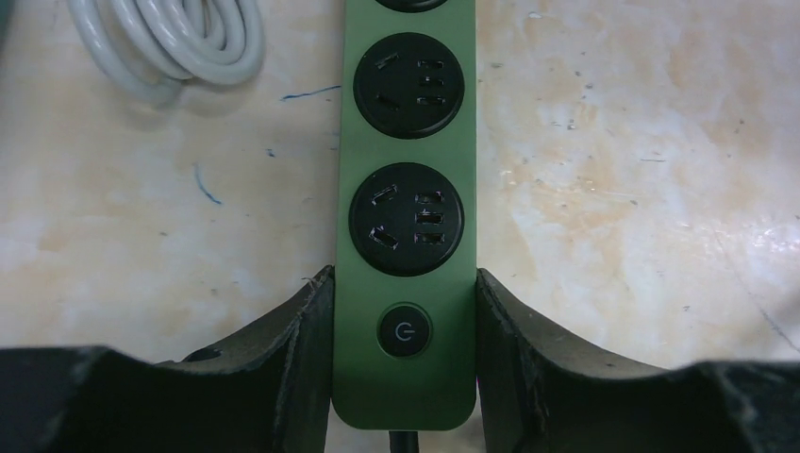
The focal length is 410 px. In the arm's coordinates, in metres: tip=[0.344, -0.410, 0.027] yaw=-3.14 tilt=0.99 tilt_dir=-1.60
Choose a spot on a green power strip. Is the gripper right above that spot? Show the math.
Green power strip: pixel (404, 310)
Where the gripper would land: (406, 279)
Gap right in the image ≈ -0.001 m
Gap up in the image ≈ -0.010 m
Image right, in the arm's axes = (cos(yaw), sin(yaw)) = (cos(-3.14), sin(-3.14)) = (-1.000, -0.002)
Image up, in the arm's axes = (-sin(yaw), cos(yaw)) = (0.002, -1.000)
Move = gap right · image right + gap up · image up = -0.001 · (-1.000, -0.002) + (-0.010) · (0.002, -1.000) = (0.001, 0.010) m
Goal = tip + move = (0.344, -0.410) + (0.001, 0.010) = (0.345, -0.400) m
Distance to move = √(0.001² + 0.010²) = 0.010 m
Lined up (within 0.02 m)? 0.010 < 0.02, so yes
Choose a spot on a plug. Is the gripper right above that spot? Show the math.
Plug: pixel (409, 75)
Where the gripper would land: (406, 279)
Gap right in the image ≈ 0.000 m
Gap up in the image ≈ 0.065 m
Image right, in the arm's axes = (cos(yaw), sin(yaw)) = (cos(-3.14), sin(-3.14)) = (-1.000, -0.002)
Image up, in the arm's axes = (-sin(yaw), cos(yaw)) = (0.002, -1.000)
Move = gap right · image right + gap up · image up = 0.000 · (-1.000, -0.002) + 0.065 · (0.002, -1.000) = (0.000, -0.065) m
Goal = tip + move = (0.344, -0.410) + (0.000, -0.065) = (0.344, -0.475) m
Distance to move = √(0.000² + (-0.065)²) = 0.065 m
Lined up (within 0.02 m)? 0.065 ≥ 0.02, so no
